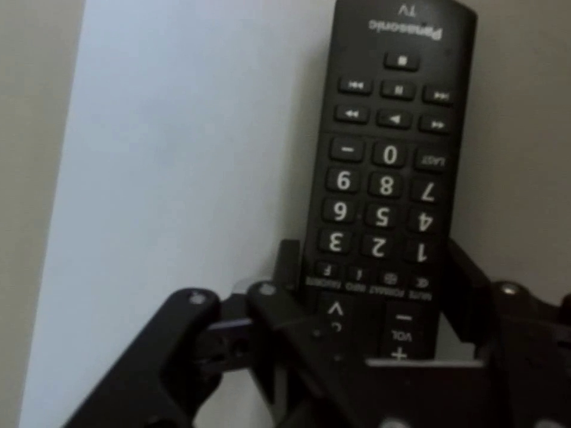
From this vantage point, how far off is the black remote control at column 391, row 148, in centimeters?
14.0cm.

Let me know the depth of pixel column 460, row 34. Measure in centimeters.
14.4cm.

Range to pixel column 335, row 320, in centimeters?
13.7cm.

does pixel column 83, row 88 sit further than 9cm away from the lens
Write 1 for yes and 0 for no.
1

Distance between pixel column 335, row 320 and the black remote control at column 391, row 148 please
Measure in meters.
0.058m.

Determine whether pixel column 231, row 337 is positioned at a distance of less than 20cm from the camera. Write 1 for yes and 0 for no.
1

